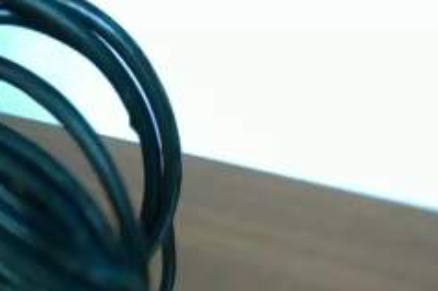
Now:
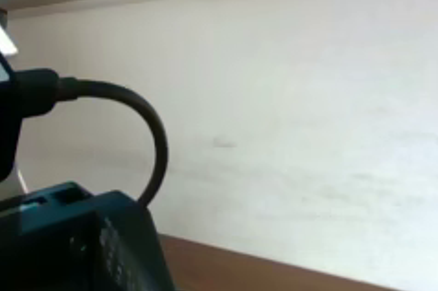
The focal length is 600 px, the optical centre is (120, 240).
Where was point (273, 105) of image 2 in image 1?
out of view
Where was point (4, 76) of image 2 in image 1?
moved
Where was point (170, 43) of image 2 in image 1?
out of view
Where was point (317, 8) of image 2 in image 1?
out of view
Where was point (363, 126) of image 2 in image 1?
out of view
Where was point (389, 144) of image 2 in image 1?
out of view
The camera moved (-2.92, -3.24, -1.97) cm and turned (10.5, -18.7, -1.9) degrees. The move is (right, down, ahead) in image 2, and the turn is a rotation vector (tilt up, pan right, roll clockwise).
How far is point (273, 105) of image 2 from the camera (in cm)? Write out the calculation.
Same point in image 1: out of view, so can't triangulate
Depth ≈ 69.4 cm
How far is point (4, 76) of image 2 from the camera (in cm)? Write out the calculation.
Same point in image 1: it moved, so can't triangulate
Depth ≈ 16.0 cm
